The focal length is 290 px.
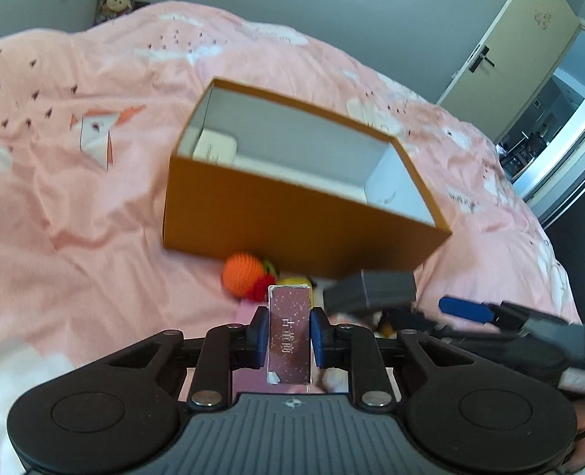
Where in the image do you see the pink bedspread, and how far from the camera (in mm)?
(78,199), 247 mm

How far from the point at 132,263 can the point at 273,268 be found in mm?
142

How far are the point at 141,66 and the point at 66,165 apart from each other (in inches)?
9.86

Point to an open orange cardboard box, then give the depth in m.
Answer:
[302, 218], 0.261 m

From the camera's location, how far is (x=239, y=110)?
15.19 inches

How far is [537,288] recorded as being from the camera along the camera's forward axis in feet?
1.088

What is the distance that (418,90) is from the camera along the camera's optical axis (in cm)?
186.3

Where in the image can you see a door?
(513,59)

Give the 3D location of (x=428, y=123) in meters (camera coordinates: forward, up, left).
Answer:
(0.936, 0.428, -0.509)

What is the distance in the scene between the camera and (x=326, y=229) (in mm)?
273

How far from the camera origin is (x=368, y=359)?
79 mm

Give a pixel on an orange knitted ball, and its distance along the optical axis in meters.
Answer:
[239,277], 0.266 meters

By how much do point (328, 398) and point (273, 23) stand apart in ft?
6.870

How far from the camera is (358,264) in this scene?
0.318 metres

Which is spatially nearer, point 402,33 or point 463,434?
point 463,434

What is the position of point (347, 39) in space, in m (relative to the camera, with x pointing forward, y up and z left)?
(1.624, 1.365, -0.374)

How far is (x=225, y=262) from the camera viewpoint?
29.8 cm

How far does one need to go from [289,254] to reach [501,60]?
2.408 m

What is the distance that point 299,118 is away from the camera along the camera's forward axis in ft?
1.326

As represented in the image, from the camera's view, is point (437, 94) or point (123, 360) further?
point (437, 94)

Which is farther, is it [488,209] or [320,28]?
[320,28]

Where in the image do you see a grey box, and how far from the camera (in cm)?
[369, 291], 25.9 cm

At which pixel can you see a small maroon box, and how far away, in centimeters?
(289, 334), 14.2 centimeters
